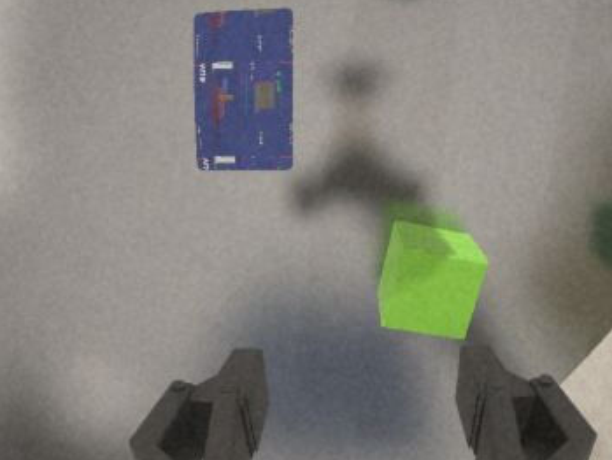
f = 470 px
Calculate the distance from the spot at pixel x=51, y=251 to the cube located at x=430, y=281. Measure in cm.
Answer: 23.9 centimeters.
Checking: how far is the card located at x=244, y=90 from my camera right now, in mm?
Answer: 239 millimeters.
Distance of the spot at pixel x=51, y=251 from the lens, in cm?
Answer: 28.3 centimeters.
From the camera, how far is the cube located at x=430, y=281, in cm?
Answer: 21.6 centimeters.
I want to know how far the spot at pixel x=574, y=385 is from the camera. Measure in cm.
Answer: 119.1 centimeters.
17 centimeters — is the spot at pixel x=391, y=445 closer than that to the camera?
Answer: No.
